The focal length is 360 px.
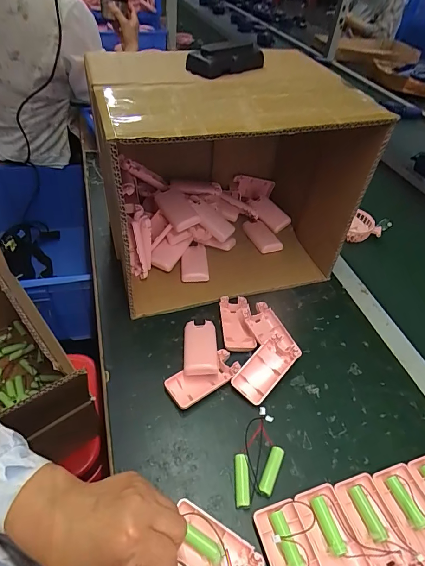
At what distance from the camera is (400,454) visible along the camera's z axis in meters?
0.414

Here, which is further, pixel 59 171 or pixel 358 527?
pixel 59 171

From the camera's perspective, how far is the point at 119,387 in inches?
17.81

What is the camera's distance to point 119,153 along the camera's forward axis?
0.614 metres

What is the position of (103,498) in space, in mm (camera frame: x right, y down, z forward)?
(-90, 178, 295)

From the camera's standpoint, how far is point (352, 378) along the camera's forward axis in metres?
0.483

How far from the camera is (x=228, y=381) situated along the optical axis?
17.97 inches

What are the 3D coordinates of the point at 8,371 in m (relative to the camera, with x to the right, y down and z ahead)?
(-0.402, 0.174, 0.707)

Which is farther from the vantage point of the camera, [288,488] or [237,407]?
[237,407]

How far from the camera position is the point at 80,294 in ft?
2.637

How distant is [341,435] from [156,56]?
60.6 centimetres

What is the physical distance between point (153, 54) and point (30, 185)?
0.692 m

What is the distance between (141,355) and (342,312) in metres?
0.319

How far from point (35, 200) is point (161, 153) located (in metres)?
0.650

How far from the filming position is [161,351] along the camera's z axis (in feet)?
1.612

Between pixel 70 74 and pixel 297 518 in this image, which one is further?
pixel 70 74

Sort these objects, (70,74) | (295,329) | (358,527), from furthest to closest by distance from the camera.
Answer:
(70,74)
(295,329)
(358,527)

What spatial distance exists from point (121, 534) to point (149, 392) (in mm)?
186

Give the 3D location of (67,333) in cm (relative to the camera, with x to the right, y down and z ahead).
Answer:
(-37.0, 12.9, 91.4)

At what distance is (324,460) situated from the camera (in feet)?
1.336

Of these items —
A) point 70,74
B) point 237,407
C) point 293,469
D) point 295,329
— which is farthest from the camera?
point 70,74

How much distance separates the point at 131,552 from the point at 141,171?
52.5 centimetres

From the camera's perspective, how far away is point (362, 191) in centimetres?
49.7
